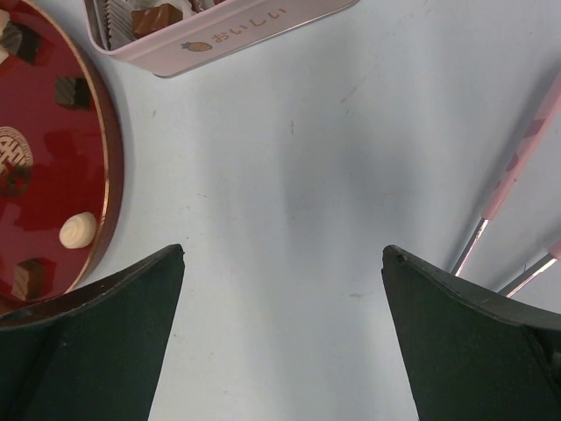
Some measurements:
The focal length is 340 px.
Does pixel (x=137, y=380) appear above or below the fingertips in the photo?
Pixel (x=137, y=380) appears below the fingertips in the photo.
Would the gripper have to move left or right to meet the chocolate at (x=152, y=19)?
I'm going with left.
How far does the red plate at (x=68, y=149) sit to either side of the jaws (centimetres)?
I'd say 19.5cm to the left.
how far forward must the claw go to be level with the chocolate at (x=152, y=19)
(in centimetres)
Looks like 18.0cm.
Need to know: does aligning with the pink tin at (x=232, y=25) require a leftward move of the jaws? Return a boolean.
True
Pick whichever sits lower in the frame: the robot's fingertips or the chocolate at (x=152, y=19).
In the frame, the robot's fingertips appear lower than the chocolate at (x=152, y=19).
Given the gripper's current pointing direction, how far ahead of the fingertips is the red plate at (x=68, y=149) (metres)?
I'd say 0.158m.
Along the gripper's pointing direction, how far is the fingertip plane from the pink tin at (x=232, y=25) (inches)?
5.8in more.
